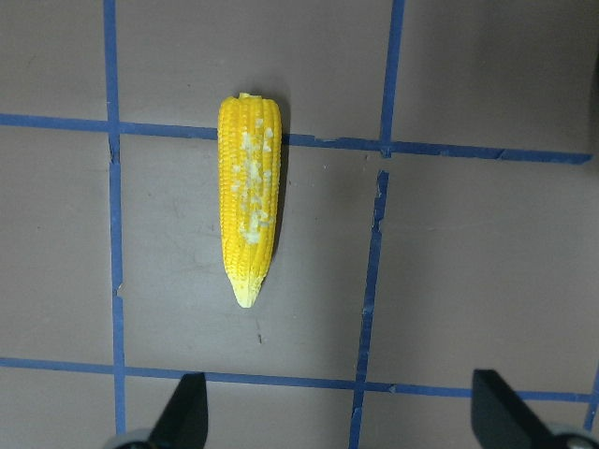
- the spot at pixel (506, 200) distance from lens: 15.4 in.
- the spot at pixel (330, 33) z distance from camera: 14.2 in.
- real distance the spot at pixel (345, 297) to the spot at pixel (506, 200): 6.8 in.
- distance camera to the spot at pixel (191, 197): 15.5 in.
